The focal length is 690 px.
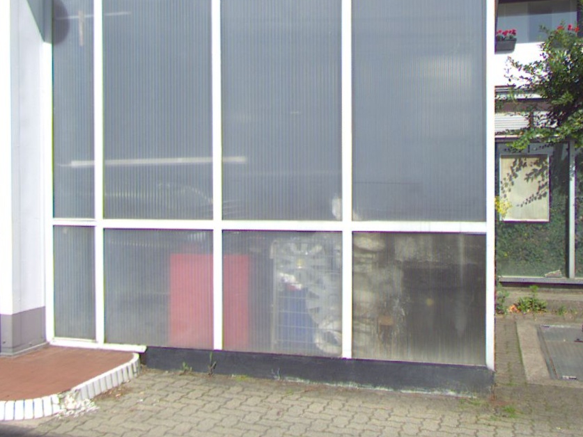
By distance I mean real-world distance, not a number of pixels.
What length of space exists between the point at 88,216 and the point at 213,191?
1152mm

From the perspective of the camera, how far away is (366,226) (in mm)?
5168

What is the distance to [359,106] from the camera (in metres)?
5.15

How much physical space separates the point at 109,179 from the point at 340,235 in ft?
6.53

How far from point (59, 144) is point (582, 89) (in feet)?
21.1

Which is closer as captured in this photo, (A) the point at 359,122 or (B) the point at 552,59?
(A) the point at 359,122

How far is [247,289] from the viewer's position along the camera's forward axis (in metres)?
5.57

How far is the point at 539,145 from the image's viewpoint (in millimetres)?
9123

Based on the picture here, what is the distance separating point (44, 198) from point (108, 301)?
1017 mm

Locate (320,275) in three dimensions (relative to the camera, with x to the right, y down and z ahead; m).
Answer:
(0.22, 0.43, 5.34)

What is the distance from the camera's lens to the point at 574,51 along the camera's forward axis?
8615mm

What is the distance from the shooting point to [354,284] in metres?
5.19

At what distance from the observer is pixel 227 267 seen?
5581 millimetres

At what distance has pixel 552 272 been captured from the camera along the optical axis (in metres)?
9.02

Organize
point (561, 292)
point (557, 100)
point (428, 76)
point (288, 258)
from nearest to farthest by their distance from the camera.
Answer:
point (428, 76), point (288, 258), point (557, 100), point (561, 292)

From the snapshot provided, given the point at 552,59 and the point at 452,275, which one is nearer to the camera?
the point at 452,275

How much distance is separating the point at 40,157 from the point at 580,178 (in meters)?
6.67

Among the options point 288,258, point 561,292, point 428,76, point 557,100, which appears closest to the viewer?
point 428,76

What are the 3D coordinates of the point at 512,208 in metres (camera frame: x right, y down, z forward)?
(2.92, -0.13, 9.17)

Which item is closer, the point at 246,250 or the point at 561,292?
the point at 246,250

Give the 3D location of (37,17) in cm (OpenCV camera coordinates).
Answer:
(-212, -162, 571)

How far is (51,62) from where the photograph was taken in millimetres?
5803

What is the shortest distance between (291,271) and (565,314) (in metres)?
4.47
